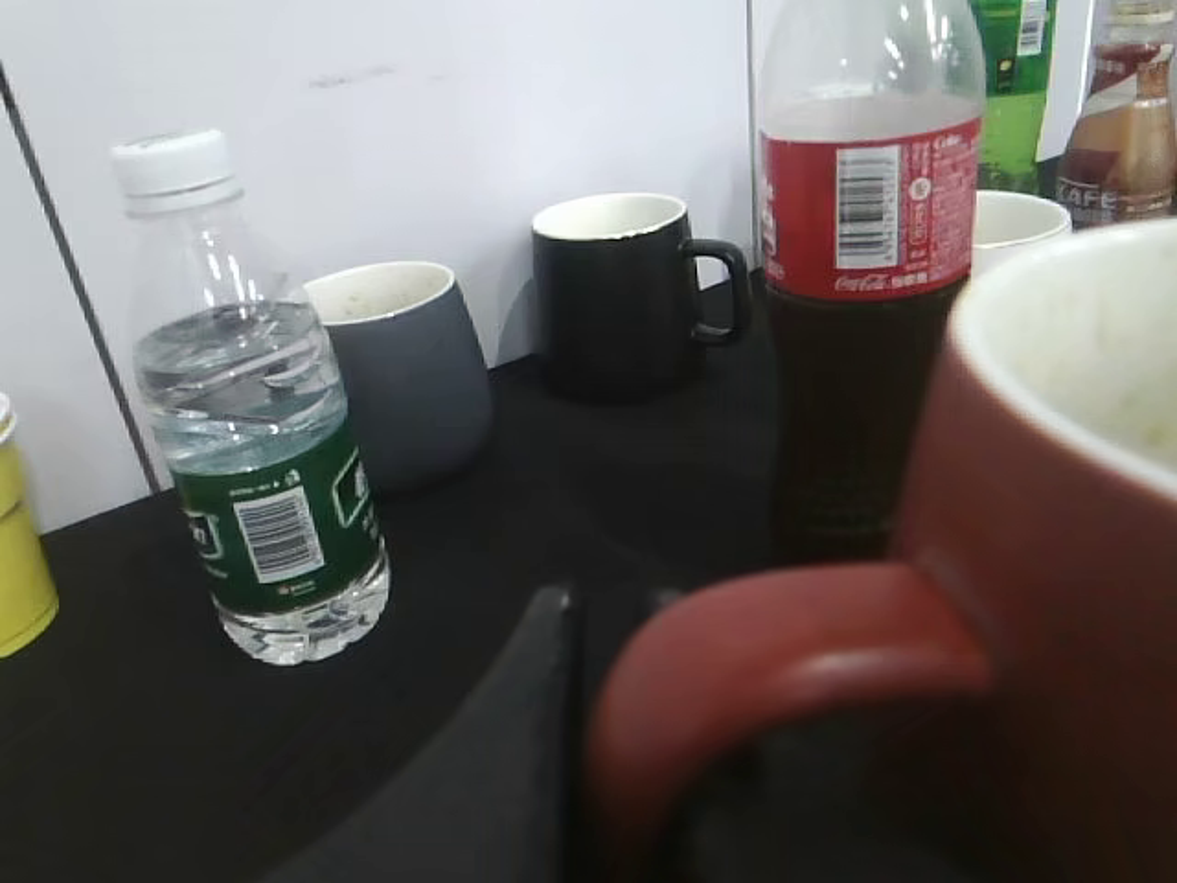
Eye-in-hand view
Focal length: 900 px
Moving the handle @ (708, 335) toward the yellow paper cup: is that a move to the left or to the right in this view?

Left

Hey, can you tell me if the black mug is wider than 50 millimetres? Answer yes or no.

Yes

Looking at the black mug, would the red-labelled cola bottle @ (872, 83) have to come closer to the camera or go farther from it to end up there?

Farther

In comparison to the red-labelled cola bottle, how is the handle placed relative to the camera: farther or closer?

Farther

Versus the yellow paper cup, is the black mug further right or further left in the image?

Right

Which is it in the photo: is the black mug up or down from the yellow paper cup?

Up

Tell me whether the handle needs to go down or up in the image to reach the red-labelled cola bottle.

Up

